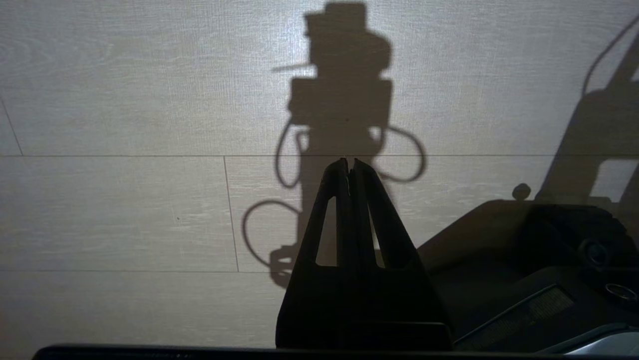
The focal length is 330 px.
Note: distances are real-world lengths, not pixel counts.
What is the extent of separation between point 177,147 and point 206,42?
0.469 ft

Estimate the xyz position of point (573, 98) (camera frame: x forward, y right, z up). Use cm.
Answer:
(41.4, 32.8, 11.1)

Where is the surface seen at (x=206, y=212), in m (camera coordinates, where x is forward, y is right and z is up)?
(0.481, -0.168, -0.043)

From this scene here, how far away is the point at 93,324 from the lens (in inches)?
22.56

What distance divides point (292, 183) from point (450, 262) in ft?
0.921

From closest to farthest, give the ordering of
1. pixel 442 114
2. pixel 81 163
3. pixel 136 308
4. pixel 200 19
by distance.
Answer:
pixel 200 19
pixel 442 114
pixel 81 163
pixel 136 308

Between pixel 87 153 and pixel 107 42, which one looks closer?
pixel 107 42

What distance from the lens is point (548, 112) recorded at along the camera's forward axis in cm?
42.2

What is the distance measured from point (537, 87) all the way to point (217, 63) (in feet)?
1.332

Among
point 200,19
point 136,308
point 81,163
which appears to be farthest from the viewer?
point 136,308

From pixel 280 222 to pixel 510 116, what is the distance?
348 mm

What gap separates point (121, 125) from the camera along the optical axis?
1.415ft

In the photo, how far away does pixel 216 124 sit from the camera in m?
0.430

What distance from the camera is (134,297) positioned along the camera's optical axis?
547 millimetres

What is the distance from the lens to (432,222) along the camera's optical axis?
1.597ft

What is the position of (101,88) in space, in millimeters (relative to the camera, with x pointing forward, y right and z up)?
(413, -281, 122)

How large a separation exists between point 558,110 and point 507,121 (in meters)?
0.066

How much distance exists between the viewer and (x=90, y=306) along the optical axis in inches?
21.92

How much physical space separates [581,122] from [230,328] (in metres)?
0.624

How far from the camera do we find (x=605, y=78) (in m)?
0.404

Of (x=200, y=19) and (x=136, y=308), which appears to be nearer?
(x=200, y=19)

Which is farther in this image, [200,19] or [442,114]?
[442,114]

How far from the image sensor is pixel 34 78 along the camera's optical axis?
410 millimetres
